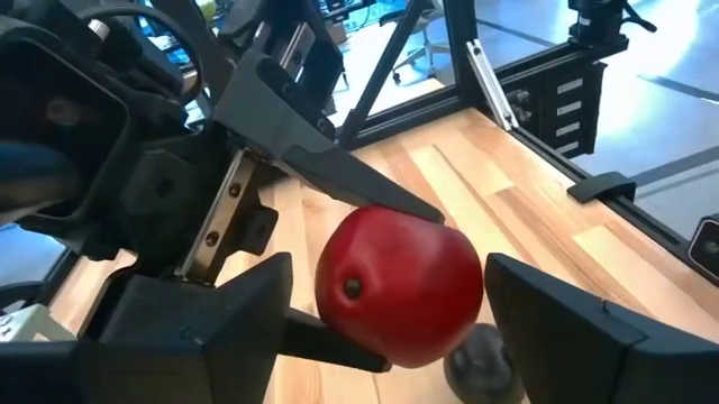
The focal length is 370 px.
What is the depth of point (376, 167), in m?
0.567
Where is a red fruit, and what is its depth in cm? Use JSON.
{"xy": [398, 281], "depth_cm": 10.0}
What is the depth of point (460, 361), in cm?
24.7
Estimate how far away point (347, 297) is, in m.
0.104
